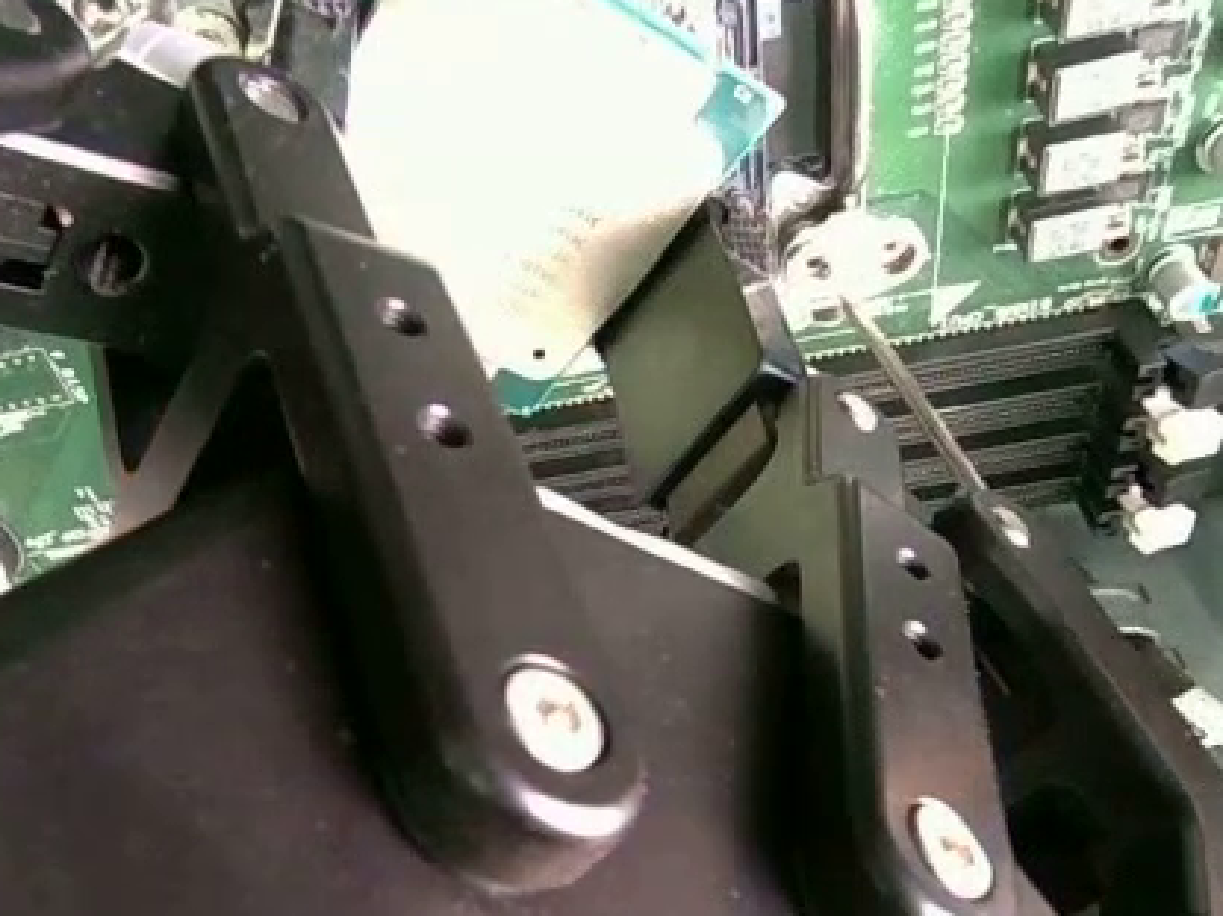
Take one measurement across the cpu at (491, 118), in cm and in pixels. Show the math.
Physical span ≈ 4.5 cm
Edge pixels: (371, 22), (658, 253)
Span in the image = √((658 - 371)² + (253 - 22)²) = 368 px
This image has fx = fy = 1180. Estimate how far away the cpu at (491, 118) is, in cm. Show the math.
Depth = focal length × physical span / span in the image = 1180 × 4.5 / 368 = 14.4 cm
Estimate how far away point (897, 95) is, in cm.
14.8
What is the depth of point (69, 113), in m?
0.107
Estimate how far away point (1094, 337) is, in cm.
17.2
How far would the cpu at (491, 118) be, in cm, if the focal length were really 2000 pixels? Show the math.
Depth = focal length × physical span / span in the image = 2000 × 4.5 / 368 = 24.5 cm
